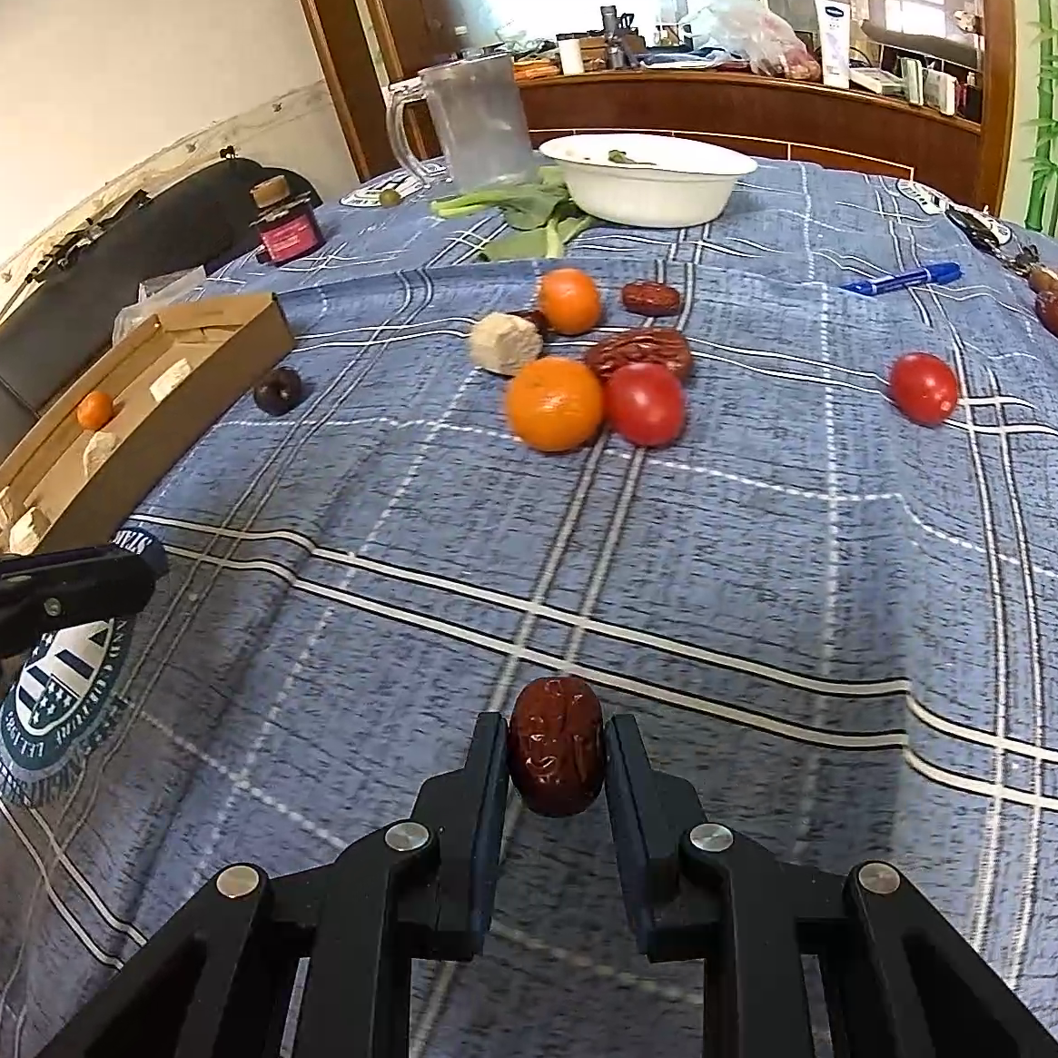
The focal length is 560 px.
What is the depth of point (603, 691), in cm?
14.9
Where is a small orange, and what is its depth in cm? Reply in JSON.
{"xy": [95, 410], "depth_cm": 29.8}
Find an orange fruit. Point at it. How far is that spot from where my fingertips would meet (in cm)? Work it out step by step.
Where the fingertips would meet: at (554, 737), depth ≈ 12.9 cm
Orange fruit: at (555, 398), depth ≈ 18.4 cm
Ahead = object depth - fingertip depth = 18.4 - 12.9 = 5.5 cm
Right of the fingertips ≈ 0.1 cm
Down from the fingertips ≈ -10.0 cm
Distance = √(ahead² + right² + down²) = √(5.5² + 0.1² + (-10.0)²) = 11.4 cm
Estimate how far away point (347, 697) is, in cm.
16.0
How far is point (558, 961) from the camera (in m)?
0.109
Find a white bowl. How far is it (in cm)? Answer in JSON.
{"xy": [686, 189], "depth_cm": 28.1}
